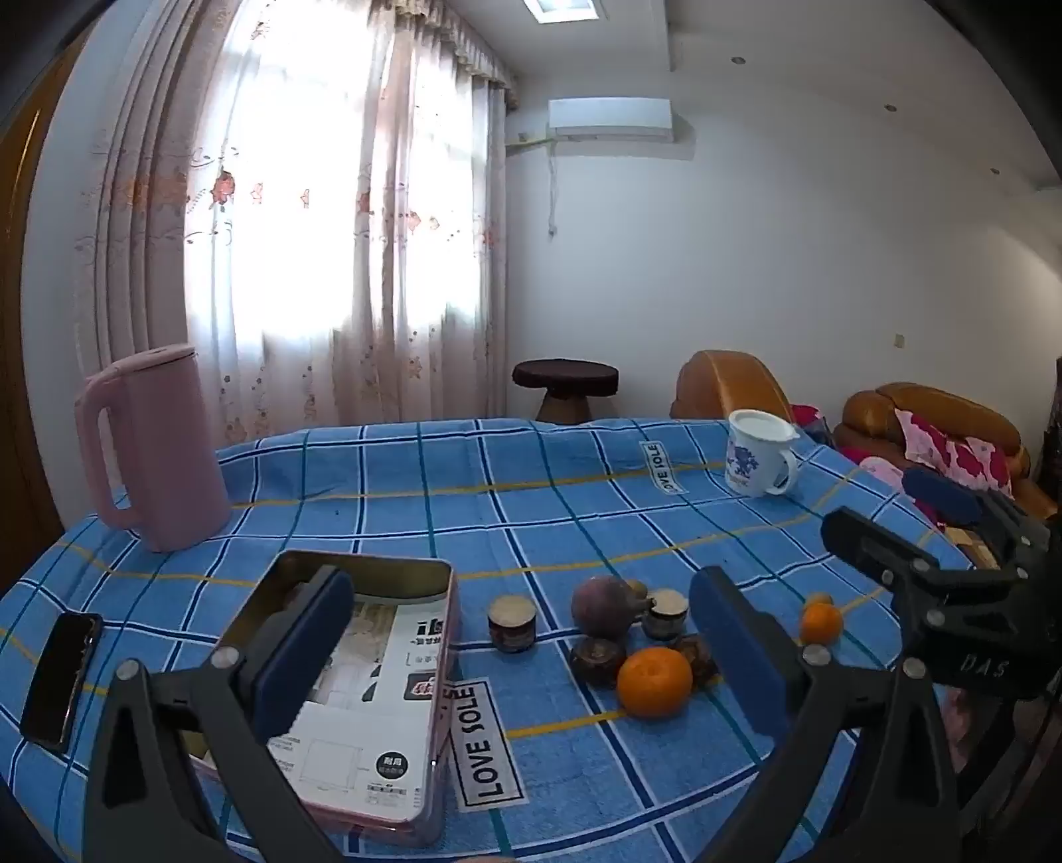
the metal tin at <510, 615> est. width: 3.2 centimeters
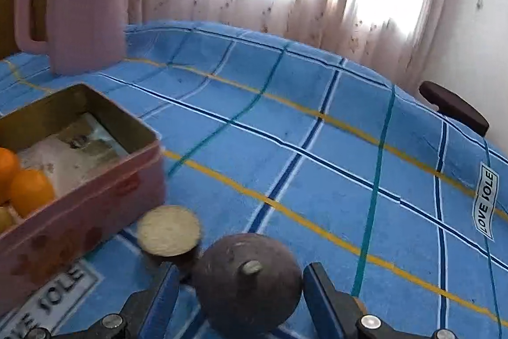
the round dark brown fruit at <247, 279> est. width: 4.4 centimeters
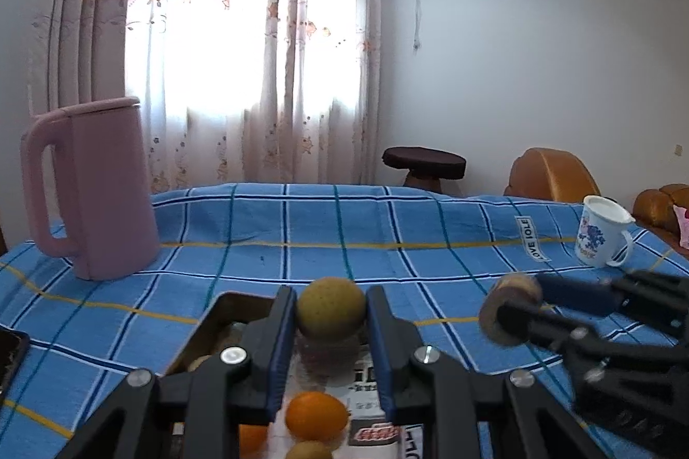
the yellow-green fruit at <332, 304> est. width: 2.4 centimeters
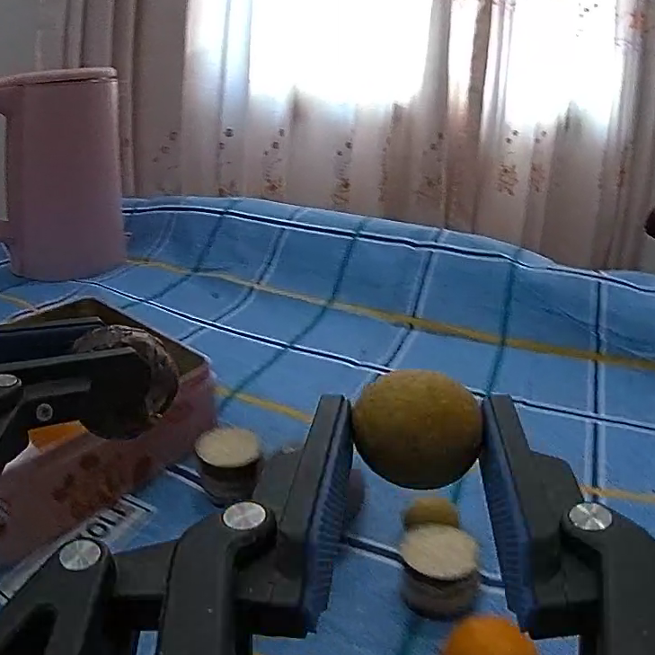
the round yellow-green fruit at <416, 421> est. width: 2.6 centimeters
